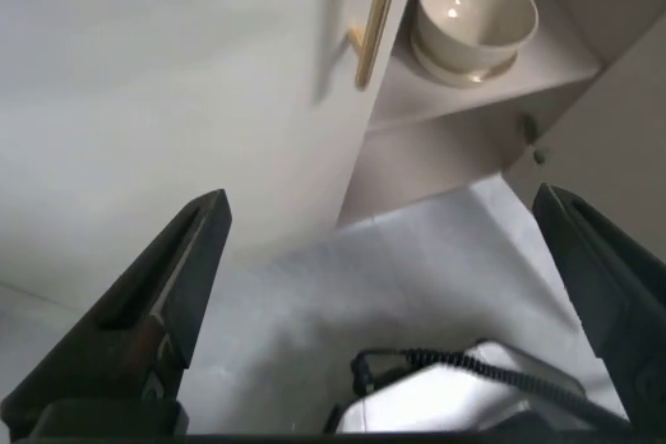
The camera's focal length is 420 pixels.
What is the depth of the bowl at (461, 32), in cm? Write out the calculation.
True span ≈ 15.0 cm
Edge pixels: (412, 32), (535, 32)
Span in pixels = 535 - 412 = 123 px
Depth = focal length * true span / span in pixels = 420 * 15.0 / 123 = 51.2 cm
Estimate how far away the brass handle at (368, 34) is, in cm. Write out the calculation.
True span ≈ 2.2 cm
Edge pixels: (348, 29), (380, 38)
Span in pixels = sqrt((380 - 348)^2 + (38 - 29)^2) = 33 px
Depth = focal length * true span / span in pixels = 420 * 2.2 / 33 = 28.0 cm
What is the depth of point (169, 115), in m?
0.277
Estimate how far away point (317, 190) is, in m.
0.495
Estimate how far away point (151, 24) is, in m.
0.211
